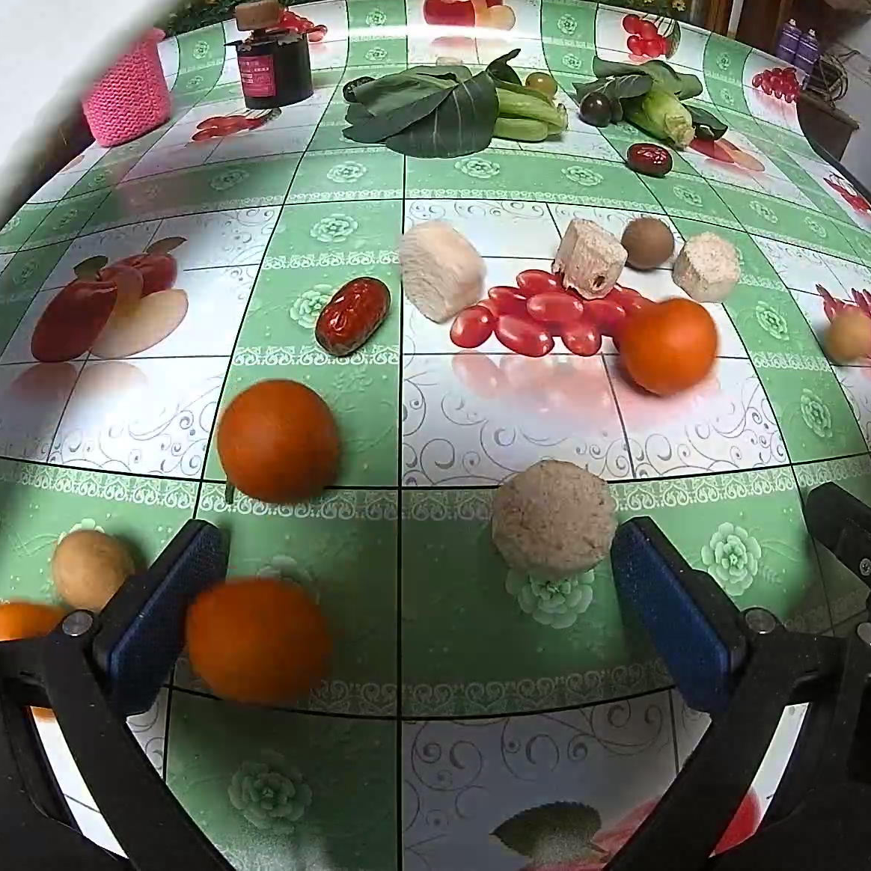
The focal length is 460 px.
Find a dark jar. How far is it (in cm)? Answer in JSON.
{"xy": [277, 67], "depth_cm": 27.2}
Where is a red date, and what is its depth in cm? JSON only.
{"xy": [353, 314], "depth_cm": 14.1}
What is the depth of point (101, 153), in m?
0.29
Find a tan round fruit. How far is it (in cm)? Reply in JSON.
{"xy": [91, 566], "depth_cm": 8.7}
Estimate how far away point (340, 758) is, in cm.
8.0
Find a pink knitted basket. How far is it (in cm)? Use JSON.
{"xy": [131, 90], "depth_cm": 25.7}
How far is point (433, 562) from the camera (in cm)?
11.1
